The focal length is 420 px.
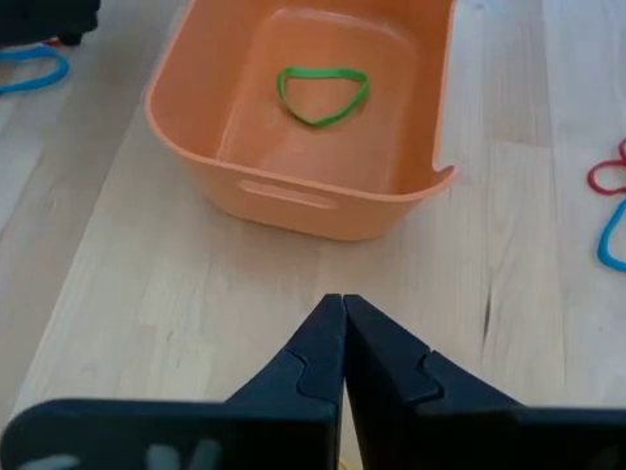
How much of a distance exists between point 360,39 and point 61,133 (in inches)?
8.58

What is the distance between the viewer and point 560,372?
230mm

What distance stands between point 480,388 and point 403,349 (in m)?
0.015

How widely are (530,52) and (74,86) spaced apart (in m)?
0.330

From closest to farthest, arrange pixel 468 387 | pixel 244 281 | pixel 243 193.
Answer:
pixel 468 387, pixel 243 193, pixel 244 281

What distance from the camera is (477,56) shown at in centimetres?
31.8

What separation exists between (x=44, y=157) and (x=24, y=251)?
0.064 metres

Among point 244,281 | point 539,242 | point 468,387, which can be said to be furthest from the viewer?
point 539,242

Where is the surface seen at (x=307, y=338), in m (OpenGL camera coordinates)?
(-0.001, -0.019, -0.078)

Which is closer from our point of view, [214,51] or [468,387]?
[468,387]

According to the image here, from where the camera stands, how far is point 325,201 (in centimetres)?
19.5

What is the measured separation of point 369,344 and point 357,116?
9.07 inches

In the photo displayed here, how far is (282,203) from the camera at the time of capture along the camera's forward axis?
20.5cm

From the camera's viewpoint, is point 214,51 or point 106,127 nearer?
point 214,51

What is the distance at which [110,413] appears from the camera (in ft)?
0.111

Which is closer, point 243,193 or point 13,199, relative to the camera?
point 243,193

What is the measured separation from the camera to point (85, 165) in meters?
0.259

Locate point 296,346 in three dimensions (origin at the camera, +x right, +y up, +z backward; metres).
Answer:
(-0.003, -0.020, -0.075)

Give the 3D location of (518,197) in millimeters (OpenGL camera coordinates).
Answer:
(128, 23, -271)

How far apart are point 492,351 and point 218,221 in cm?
17.0

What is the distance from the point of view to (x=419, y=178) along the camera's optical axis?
0.233 metres

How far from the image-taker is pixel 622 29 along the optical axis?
0.339 m

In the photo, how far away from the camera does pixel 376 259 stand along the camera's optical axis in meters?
0.248
